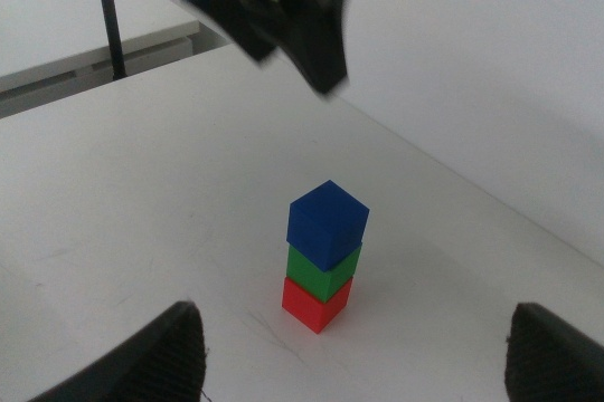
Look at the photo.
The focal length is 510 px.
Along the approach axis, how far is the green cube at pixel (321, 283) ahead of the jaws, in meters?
About 0.315 meters along the axis.
